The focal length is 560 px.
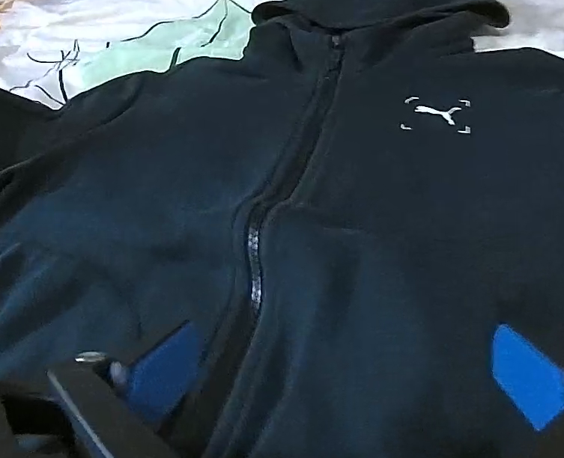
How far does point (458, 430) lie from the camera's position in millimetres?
186

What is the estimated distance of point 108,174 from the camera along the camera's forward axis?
343 mm

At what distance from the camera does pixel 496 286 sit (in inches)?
9.12

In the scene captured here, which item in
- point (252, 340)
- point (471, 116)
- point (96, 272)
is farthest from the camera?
point (471, 116)

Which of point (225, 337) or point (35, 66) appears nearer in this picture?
point (225, 337)

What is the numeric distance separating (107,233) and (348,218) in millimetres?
134

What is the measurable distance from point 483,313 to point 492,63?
0.221 meters

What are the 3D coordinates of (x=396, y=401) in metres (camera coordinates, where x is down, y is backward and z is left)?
(0.066, -0.200, -0.042)

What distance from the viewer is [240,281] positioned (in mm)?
257

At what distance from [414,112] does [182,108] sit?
0.571 feet

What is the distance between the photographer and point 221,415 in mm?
206

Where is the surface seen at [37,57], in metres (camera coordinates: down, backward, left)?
(-0.191, -0.576, 0.287)

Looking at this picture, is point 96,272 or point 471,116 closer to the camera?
point 96,272

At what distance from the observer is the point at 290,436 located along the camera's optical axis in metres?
0.195

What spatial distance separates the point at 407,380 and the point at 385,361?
0.013 meters

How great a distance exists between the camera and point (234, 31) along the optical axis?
0.557 m

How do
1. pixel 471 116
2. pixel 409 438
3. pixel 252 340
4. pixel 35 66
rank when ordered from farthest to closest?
pixel 35 66, pixel 471 116, pixel 252 340, pixel 409 438

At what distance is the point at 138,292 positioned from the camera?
0.872 feet

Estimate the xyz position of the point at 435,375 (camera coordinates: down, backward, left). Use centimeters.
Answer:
(5.8, -20.6, -5.9)

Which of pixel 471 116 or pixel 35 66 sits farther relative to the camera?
pixel 35 66

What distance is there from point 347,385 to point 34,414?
0.145m

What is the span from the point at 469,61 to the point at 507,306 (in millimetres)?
220

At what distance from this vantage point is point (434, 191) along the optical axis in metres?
0.287
